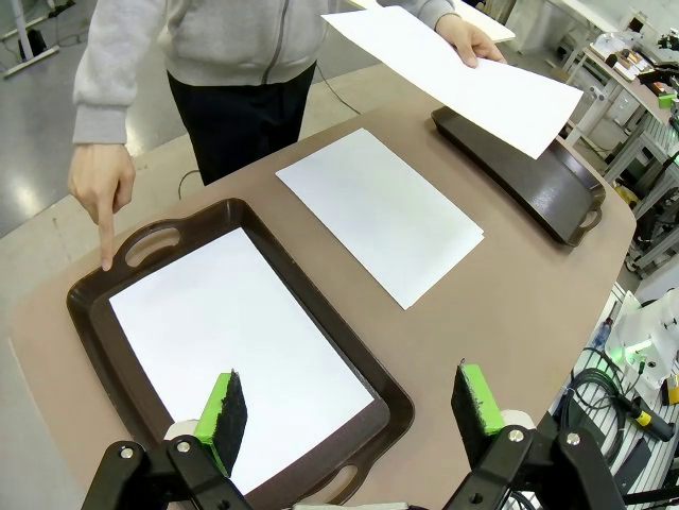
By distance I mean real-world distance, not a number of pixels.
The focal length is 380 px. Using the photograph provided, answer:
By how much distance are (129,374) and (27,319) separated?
18.9 cm

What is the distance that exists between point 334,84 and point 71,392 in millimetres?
2313

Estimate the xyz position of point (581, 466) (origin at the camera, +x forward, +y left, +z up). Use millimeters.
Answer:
(71, -61, -53)

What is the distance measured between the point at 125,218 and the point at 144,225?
1270 millimetres

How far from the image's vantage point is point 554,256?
634 millimetres

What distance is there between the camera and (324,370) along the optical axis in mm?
454

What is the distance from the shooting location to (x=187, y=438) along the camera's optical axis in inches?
3.58

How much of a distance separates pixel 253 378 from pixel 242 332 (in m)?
0.061

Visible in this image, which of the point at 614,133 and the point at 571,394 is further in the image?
the point at 614,133

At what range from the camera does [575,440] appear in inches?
3.18

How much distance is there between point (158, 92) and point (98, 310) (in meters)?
2.022

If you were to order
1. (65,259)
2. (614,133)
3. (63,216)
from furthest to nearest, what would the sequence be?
(614,133), (63,216), (65,259)

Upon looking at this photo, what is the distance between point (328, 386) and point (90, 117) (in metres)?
0.438

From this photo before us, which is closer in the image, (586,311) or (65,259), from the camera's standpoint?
(586,311)

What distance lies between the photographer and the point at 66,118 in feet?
5.830

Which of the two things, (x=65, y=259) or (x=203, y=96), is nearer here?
(x=203, y=96)

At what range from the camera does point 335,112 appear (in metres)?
2.139

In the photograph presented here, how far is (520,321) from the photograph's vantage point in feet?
1.794

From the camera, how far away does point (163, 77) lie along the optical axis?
2080mm

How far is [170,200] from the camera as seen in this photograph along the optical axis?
1631 mm

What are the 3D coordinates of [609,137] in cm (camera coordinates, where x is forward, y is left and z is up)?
(283.6, -256.8, 109.2)

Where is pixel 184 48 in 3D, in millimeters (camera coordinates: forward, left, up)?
(526, 248, 333)

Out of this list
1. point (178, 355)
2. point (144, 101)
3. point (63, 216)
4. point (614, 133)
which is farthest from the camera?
point (614, 133)
